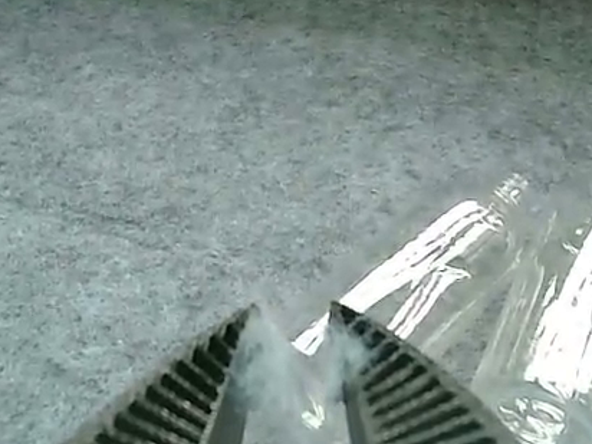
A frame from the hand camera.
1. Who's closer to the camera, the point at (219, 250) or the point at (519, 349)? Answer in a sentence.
It's the point at (519, 349).
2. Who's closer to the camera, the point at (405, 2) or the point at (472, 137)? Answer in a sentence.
It's the point at (472, 137).
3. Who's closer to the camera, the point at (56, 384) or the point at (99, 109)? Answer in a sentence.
It's the point at (56, 384).
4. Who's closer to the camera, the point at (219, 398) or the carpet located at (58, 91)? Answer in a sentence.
It's the point at (219, 398).
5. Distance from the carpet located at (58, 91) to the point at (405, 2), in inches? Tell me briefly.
Just about 7.0 in.
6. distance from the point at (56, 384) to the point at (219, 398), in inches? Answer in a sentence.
I get 5.1 in.
